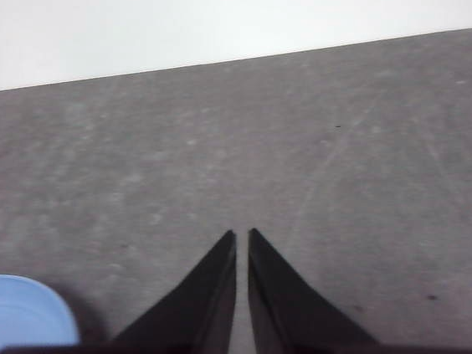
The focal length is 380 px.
sideways offset of the blue plate @ 12,310 from fingertips	left: 17.6 cm
the blue plate @ 12,310 distance from lens	29.2 cm
Cam-frame fingertip up/down to face the blue plate @ 12,310	down
